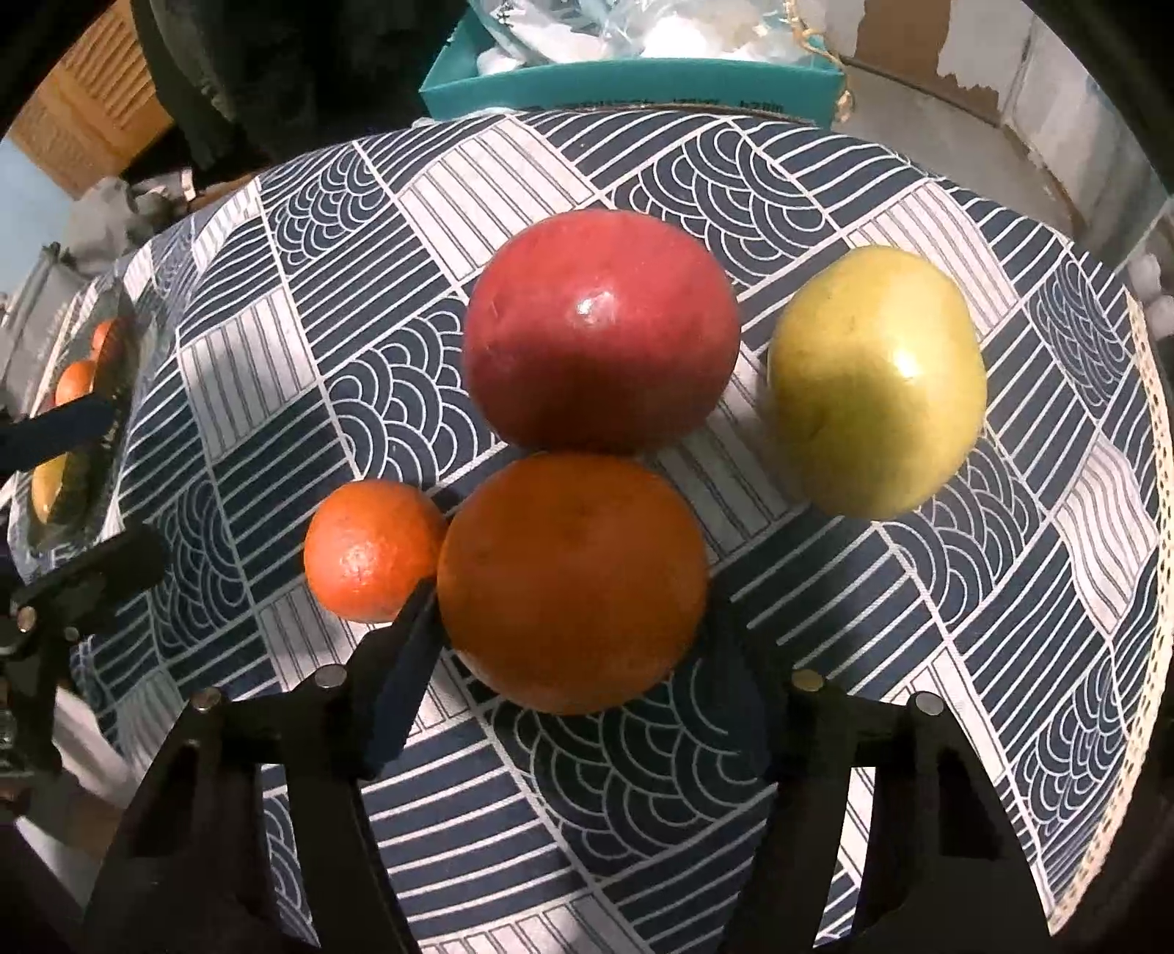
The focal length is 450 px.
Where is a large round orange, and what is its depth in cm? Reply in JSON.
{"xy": [572, 577], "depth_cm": 8.7}
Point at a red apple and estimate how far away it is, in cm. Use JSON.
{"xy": [601, 323], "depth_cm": 9.1}
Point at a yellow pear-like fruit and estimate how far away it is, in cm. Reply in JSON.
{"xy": [878, 376], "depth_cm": 8.5}
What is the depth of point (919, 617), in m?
0.111
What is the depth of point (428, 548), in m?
0.118
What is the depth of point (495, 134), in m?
0.171
